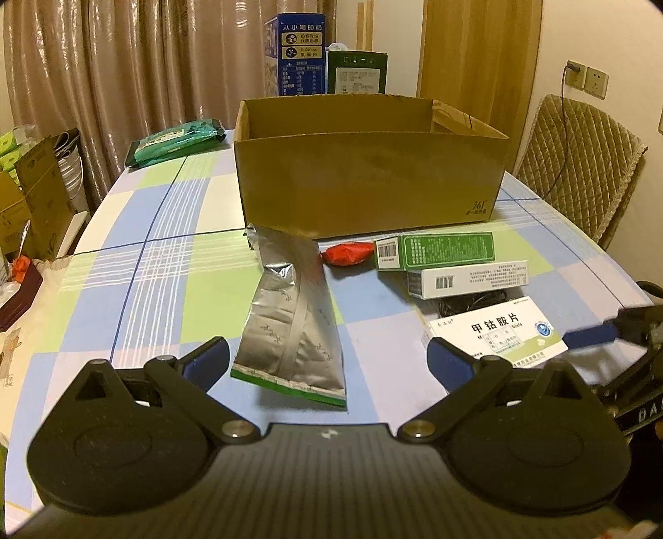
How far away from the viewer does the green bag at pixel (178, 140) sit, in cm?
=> 51.9
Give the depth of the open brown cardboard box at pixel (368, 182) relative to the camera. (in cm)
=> 31.5
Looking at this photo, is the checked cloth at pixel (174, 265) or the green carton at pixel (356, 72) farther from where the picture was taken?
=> green carton
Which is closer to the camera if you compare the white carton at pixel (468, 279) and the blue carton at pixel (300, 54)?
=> white carton
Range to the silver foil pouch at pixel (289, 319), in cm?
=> 20.8
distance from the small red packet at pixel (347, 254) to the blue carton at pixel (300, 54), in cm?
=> 40.9
